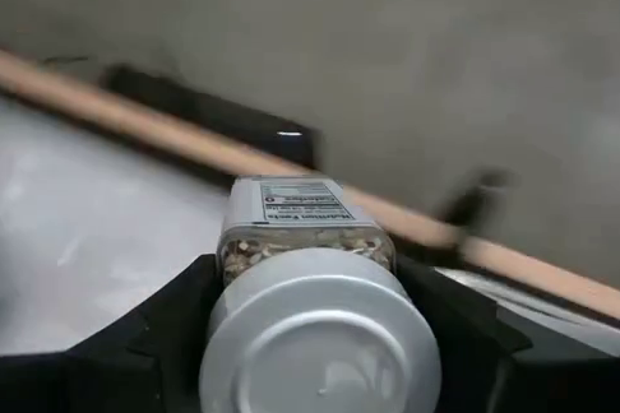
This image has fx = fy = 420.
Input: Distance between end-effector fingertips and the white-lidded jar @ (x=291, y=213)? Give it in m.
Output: Roughly 0.018 m.
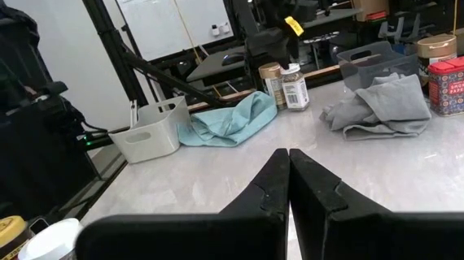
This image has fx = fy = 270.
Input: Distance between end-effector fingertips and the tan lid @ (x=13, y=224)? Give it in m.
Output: Roughly 0.316 m.
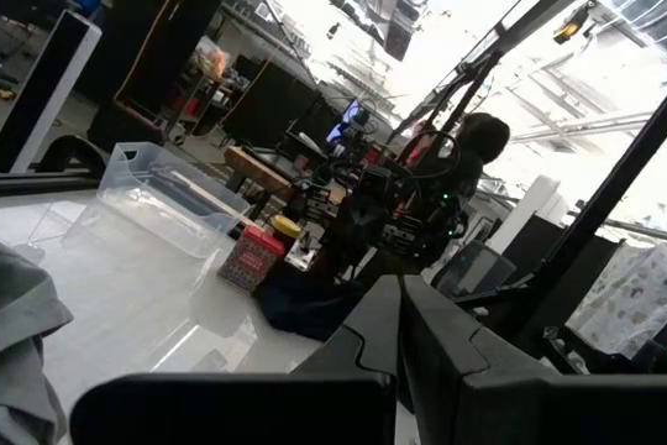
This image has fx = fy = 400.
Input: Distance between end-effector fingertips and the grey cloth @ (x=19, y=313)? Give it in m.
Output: Roughly 0.235 m.
